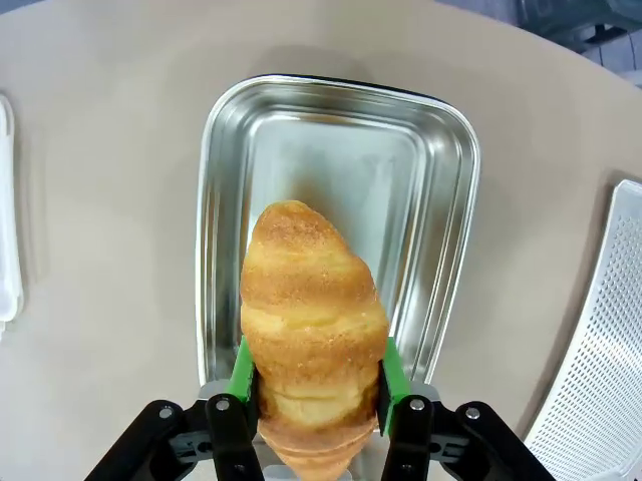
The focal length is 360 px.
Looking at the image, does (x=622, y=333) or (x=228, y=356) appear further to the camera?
(x=622, y=333)

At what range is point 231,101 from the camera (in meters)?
0.144

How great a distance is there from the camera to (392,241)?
220 millimetres

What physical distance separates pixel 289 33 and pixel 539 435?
0.409 meters

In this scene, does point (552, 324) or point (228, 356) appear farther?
point (552, 324)

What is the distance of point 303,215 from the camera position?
0.393 ft

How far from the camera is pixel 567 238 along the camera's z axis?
0.225 meters

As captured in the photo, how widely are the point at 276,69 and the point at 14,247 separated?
233 millimetres

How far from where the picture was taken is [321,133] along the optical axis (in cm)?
19.8

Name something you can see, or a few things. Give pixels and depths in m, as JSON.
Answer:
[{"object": "bread", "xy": [313, 322], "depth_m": 0.111}, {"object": "steel tray", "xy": [342, 169], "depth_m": 0.206}]

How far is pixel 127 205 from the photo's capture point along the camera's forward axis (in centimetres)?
20.9

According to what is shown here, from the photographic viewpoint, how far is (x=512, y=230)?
0.222 m

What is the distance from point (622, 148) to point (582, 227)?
0.246ft

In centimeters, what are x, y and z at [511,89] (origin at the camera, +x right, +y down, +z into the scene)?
(12.0, -10.0, 19.3)

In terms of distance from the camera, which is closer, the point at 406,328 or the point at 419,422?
the point at 419,422

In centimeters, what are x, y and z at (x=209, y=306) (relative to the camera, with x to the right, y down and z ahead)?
(-6.0, 3.1, 18.4)

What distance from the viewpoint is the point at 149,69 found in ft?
0.603

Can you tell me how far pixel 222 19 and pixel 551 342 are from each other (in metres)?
0.335
